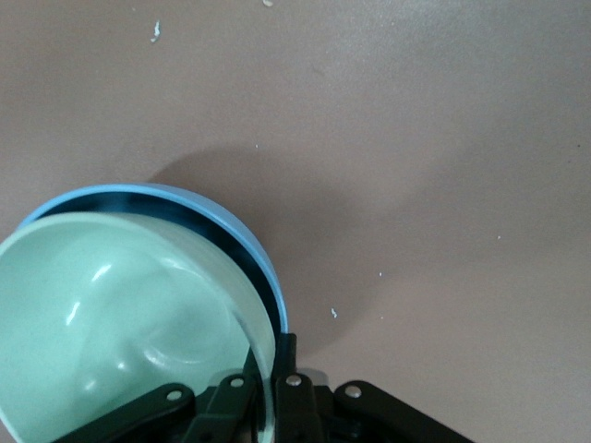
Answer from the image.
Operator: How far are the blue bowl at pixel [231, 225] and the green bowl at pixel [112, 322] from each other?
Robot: 0.088 m.
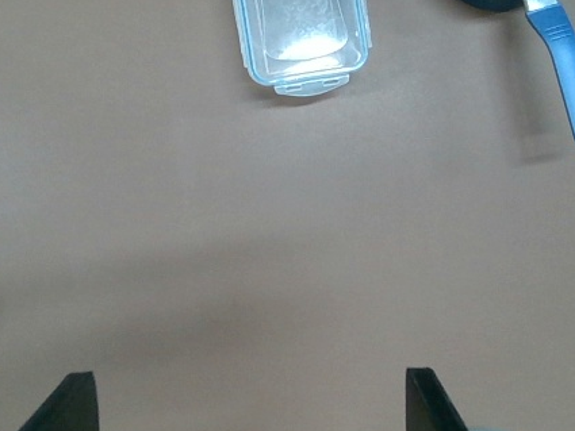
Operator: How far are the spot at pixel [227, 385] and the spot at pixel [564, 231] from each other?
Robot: 0.458 m.
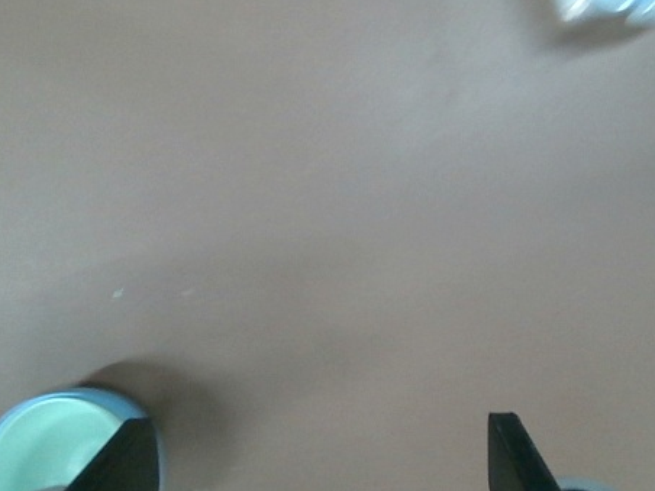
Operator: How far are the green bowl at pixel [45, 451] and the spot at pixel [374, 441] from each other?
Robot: 0.266 m.
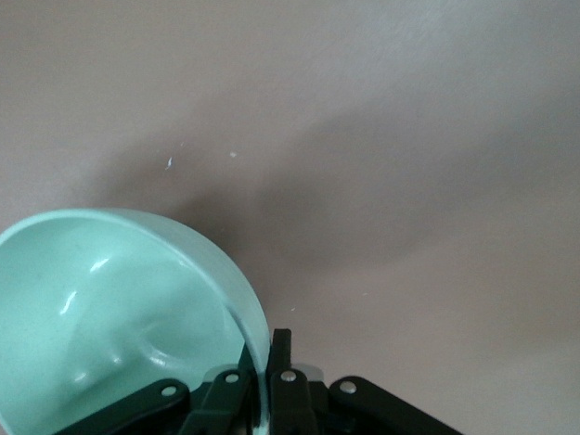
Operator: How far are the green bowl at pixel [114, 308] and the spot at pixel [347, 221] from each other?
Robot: 0.198 m.
